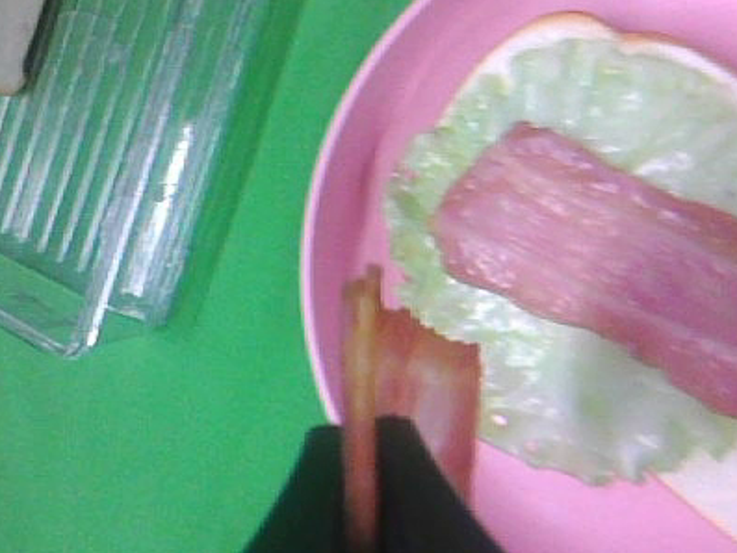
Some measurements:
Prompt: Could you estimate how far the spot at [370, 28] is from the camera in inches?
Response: 12 in.

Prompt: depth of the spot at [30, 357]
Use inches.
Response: 14 in.

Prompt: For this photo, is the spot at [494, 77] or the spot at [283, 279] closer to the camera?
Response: The spot at [494, 77].

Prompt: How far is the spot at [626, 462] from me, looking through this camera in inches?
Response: 10 in.

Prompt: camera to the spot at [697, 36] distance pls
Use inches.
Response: 10 in.

